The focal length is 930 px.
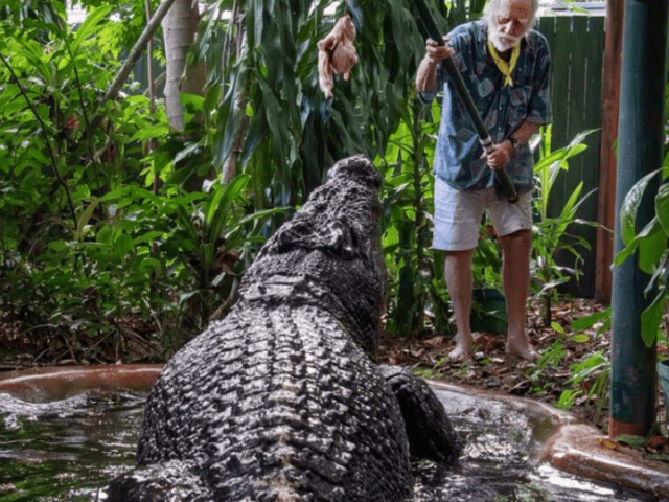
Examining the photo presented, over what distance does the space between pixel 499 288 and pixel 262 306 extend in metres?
3.12

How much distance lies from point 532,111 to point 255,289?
2.29 m

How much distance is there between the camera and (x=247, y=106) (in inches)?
207

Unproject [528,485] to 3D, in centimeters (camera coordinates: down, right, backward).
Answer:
(65, 54, -256)

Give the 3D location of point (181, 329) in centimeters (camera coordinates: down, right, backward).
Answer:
(40, -78, -474)

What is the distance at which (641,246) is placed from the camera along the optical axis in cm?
239

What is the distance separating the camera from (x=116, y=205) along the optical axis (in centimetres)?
491

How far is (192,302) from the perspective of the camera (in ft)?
15.7

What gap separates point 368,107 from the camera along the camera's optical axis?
4862 millimetres

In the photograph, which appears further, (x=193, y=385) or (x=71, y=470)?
(x=71, y=470)

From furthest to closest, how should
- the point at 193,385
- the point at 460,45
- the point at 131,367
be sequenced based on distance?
the point at 460,45
the point at 131,367
the point at 193,385

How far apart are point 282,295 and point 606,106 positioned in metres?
4.71

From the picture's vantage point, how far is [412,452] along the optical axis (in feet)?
9.43

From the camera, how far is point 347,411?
2.04 metres

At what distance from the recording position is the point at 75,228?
17.3 feet

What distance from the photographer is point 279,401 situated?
6.42 ft

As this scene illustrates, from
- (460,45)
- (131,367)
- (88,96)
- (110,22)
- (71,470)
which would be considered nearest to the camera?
(71,470)

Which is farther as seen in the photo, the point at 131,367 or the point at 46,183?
the point at 46,183

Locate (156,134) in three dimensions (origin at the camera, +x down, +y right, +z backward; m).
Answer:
(-0.68, -1.03, -5.40)

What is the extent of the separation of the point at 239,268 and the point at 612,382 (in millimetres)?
2481

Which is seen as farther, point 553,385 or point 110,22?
point 110,22

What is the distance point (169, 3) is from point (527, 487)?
384 centimetres

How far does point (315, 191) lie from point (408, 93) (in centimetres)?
214
